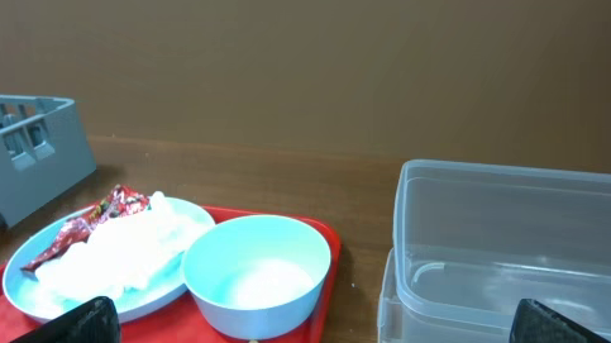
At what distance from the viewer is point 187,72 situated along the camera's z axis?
637mm

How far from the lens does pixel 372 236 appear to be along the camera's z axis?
1.457 feet

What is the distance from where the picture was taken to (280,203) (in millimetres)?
508

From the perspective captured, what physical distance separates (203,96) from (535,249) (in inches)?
19.78

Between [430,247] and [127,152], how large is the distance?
487 millimetres

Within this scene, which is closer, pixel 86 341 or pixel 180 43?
pixel 86 341

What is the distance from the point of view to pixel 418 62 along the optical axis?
55.6cm

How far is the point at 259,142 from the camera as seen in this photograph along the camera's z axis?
0.662 m

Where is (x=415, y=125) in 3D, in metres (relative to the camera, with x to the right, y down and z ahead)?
(0.161, -0.067, 0.594)

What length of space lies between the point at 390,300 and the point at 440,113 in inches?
12.64

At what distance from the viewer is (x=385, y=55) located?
562 mm

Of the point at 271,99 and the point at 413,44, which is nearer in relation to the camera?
the point at 413,44

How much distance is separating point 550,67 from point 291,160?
37.3cm

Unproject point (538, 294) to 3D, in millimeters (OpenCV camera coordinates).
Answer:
(205, 108, 355)

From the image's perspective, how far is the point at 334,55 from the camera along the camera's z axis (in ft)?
1.892

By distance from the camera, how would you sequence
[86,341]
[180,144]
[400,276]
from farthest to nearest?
1. [180,144]
2. [400,276]
3. [86,341]

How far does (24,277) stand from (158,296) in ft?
0.451

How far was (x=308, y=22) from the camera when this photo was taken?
0.566 metres

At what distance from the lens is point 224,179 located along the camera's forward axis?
22.29 inches

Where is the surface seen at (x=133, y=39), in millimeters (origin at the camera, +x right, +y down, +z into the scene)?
(-264, -203, 633)

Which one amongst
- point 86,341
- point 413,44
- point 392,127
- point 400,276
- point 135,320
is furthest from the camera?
point 392,127

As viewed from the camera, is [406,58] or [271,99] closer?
[406,58]
